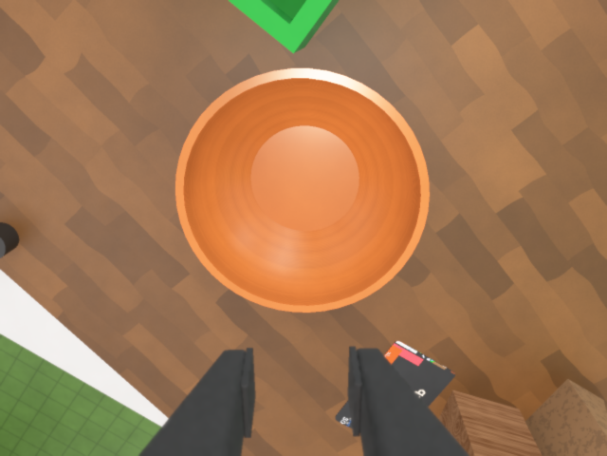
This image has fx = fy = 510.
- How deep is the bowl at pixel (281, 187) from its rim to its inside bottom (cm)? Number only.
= 4.4
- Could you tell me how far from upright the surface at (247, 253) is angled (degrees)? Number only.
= 40
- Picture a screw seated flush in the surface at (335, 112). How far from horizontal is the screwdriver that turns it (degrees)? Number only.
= 48
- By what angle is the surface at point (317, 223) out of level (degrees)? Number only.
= 0
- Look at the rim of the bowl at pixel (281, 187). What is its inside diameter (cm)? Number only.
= 13.5
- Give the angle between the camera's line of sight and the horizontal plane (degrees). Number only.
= 69
